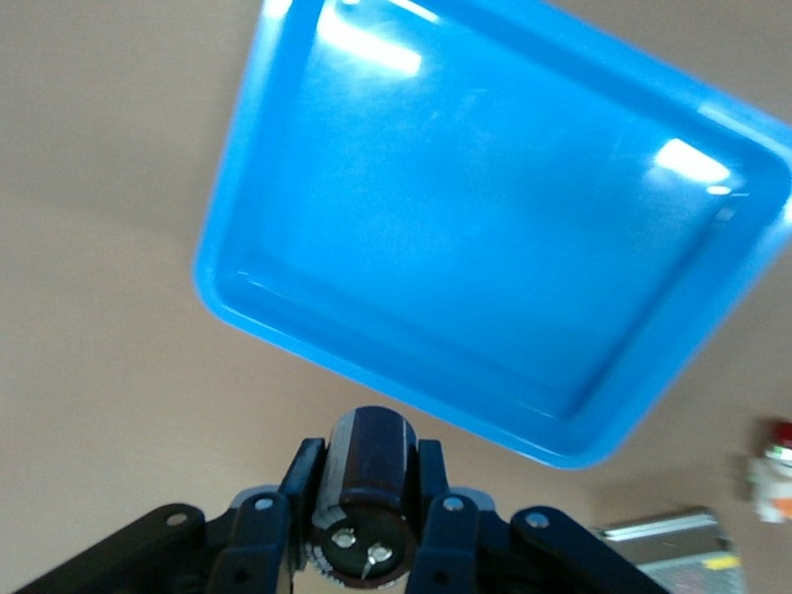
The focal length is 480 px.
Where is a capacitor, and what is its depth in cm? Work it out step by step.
Location: (361, 545)
Edge pixels: (318, 490), (417, 504)
Span in pixels = √((417 − 318)² + (504 − 490)²) = 100 px
Actual span ≈ 2.6 cm
Depth = focal length × actual span ÷ span in pixels = 480 × 2.6 ÷ 100 = 12.5 cm
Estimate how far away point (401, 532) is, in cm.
11.6
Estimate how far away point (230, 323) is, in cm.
34.7
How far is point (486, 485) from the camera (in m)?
0.419
